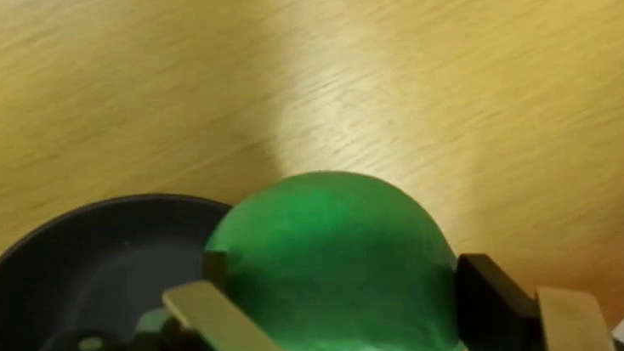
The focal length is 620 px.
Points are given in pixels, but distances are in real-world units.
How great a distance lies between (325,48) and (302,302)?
17.9 centimetres

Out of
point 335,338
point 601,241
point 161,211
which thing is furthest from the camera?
point 601,241

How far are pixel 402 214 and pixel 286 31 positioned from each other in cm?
15.7

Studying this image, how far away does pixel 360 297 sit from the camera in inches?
5.88

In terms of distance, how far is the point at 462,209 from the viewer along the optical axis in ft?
1.066

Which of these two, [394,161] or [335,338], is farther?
[394,161]

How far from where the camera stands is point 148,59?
28.7 centimetres

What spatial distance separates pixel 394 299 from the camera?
152 millimetres

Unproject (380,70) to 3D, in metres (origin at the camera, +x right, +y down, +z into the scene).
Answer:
(0.032, -0.050, 0.308)

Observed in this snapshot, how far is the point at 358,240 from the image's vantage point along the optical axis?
0.509 feet

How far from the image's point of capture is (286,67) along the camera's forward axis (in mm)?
299

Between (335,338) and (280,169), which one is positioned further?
(280,169)

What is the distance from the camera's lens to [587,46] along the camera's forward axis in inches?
12.76

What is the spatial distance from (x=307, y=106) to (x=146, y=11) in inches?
3.44

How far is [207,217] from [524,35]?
0.581 ft

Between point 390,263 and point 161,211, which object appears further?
point 161,211

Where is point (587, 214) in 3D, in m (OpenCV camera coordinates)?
(0.137, 0.020, 0.337)

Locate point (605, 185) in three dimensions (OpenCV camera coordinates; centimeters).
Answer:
(14.6, 0.6, 33.6)

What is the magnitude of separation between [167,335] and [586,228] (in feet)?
0.909

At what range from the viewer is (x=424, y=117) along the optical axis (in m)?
0.315

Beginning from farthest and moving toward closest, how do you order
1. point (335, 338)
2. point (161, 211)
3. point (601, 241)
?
point (601, 241)
point (161, 211)
point (335, 338)

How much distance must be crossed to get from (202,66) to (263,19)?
36mm

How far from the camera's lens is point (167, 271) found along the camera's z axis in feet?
0.982
